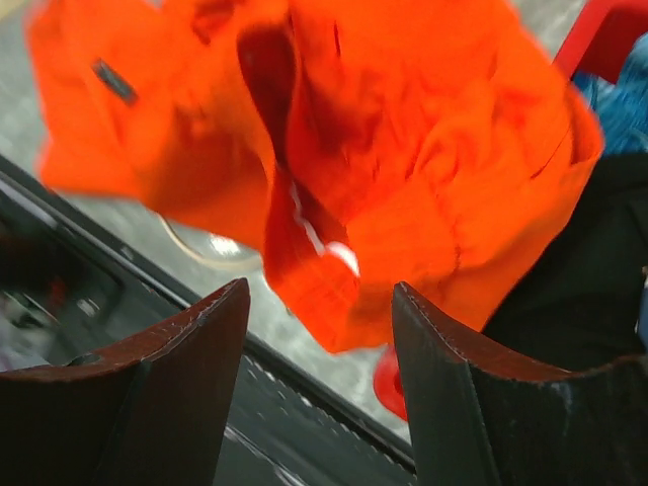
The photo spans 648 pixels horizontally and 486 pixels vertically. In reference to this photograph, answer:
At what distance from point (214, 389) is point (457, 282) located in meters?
0.132

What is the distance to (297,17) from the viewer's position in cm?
30.6

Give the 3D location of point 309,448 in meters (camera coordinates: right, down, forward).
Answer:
(-0.019, 0.175, 0.335)

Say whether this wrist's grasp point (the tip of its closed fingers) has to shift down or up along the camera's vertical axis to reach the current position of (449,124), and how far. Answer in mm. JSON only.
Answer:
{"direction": "up", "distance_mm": 77}

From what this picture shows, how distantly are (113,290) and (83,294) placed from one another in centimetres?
3.5

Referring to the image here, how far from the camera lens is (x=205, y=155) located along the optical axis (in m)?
0.301

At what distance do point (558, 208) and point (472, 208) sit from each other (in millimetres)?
40

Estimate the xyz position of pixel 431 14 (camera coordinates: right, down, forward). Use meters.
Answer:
(0.076, -0.173, 0.300)

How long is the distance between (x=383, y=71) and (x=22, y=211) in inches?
16.21

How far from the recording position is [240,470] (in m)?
0.346

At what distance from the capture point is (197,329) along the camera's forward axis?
96mm

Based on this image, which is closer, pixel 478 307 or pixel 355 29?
pixel 478 307

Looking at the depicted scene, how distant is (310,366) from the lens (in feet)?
1.126

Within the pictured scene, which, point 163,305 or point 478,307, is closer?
point 478,307

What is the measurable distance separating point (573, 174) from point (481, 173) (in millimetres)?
41

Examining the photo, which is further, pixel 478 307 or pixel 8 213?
pixel 8 213

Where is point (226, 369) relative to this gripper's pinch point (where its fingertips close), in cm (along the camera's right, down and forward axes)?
(-2.7, 2.0, -3.0)

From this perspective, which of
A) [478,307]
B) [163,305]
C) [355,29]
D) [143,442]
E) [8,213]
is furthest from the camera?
[8,213]

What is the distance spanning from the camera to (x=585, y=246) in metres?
0.247

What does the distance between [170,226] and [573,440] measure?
0.393 metres

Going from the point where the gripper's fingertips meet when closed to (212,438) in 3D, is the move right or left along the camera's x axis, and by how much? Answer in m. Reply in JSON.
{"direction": "left", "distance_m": 0.027}

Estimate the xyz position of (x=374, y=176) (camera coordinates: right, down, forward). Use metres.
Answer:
(0.034, -0.053, 0.327)

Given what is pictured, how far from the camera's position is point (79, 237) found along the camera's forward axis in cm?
41.4

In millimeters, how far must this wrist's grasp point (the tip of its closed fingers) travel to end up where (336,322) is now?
115

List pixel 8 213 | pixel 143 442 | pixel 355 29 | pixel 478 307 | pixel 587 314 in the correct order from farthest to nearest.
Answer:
pixel 8 213 > pixel 355 29 > pixel 587 314 > pixel 478 307 > pixel 143 442

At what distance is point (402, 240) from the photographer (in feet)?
0.598

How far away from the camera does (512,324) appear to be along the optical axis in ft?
0.864
